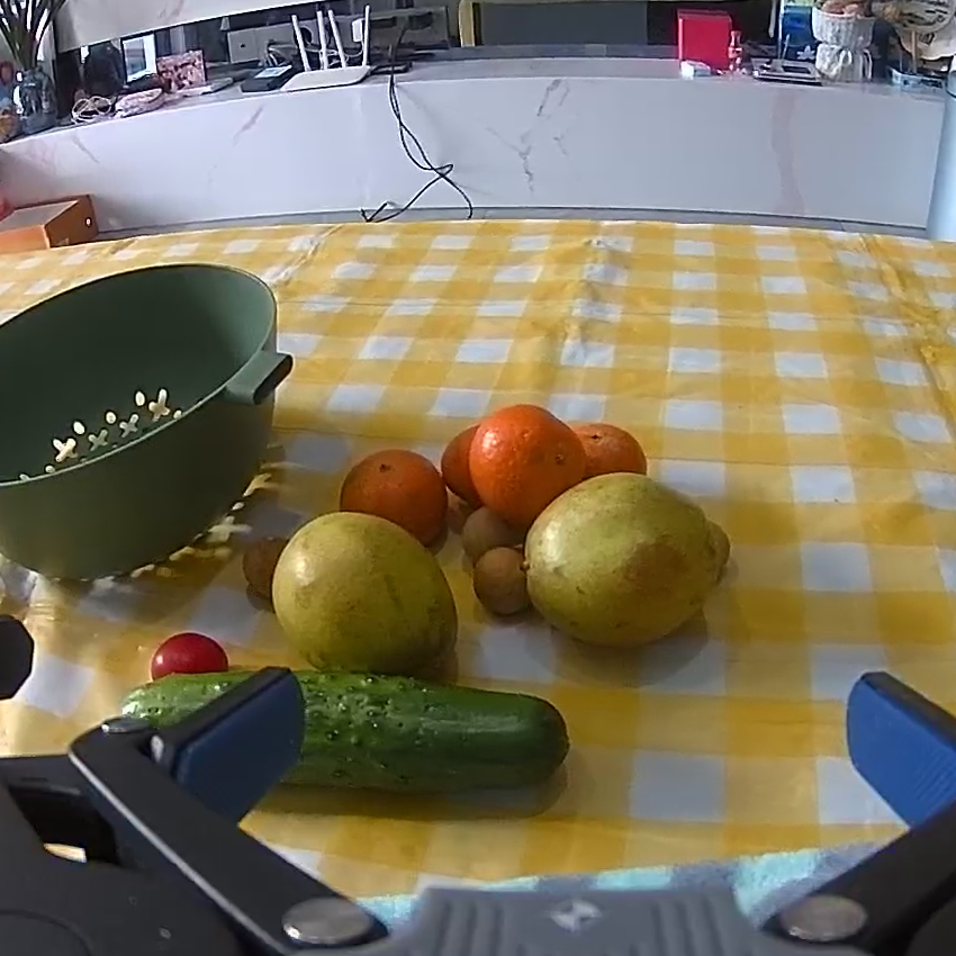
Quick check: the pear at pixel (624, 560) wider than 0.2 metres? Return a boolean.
false
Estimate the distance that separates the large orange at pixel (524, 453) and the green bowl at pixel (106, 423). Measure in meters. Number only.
0.284
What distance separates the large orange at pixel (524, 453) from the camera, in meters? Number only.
0.318
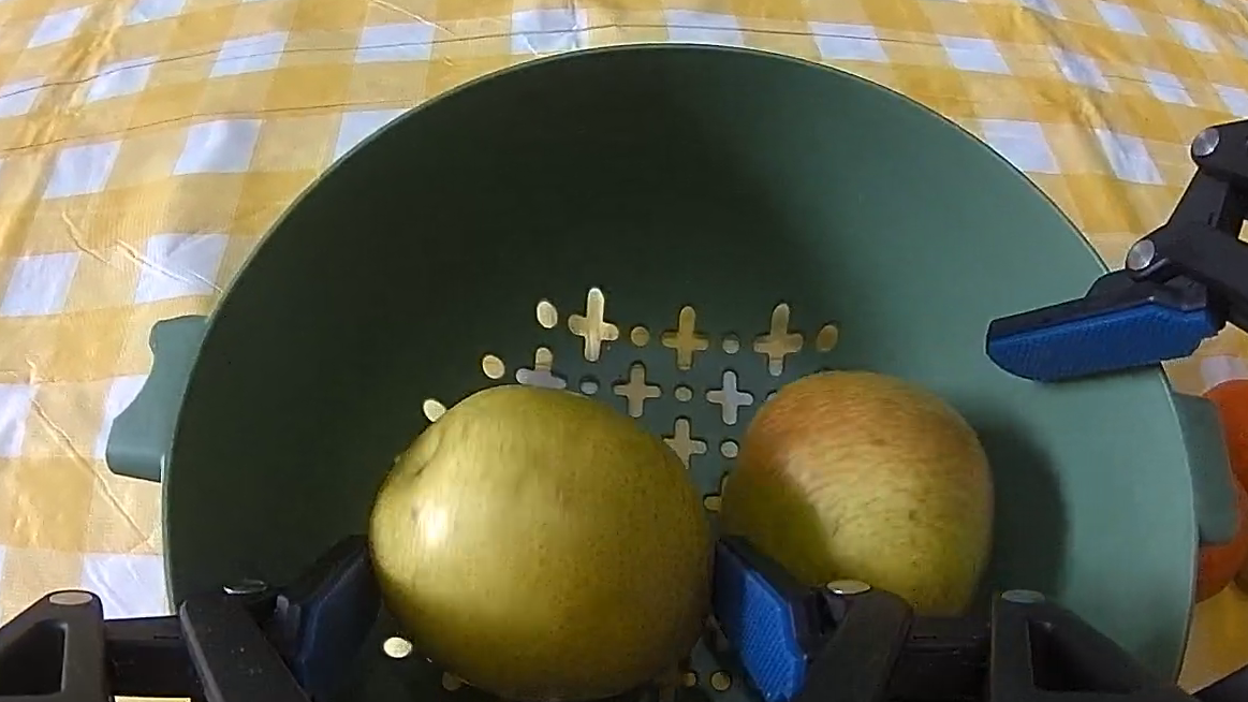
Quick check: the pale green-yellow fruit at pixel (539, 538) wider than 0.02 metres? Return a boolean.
true
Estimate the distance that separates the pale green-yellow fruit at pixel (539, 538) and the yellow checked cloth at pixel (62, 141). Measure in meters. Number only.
0.290
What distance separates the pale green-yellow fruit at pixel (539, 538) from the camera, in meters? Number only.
0.120
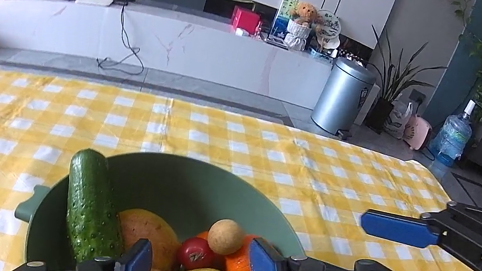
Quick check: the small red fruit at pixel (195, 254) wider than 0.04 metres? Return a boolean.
false
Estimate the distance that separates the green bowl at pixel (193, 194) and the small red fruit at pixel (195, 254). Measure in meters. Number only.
0.073
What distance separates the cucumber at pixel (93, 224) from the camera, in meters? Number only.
0.192
